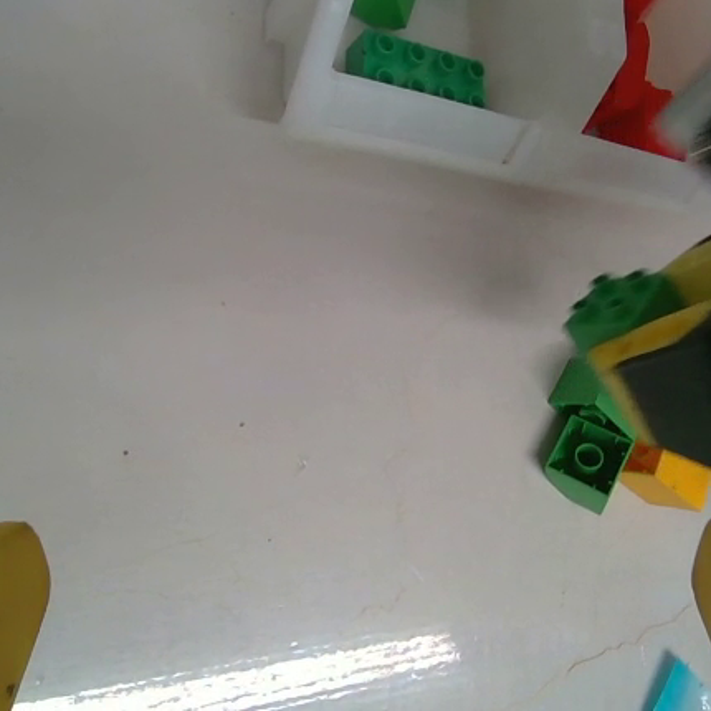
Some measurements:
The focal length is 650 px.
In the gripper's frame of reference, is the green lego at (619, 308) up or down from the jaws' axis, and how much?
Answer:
3.2 centimetres down
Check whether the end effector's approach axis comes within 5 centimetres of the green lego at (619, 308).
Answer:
No
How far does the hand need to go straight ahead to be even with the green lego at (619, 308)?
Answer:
About 15.3 centimetres
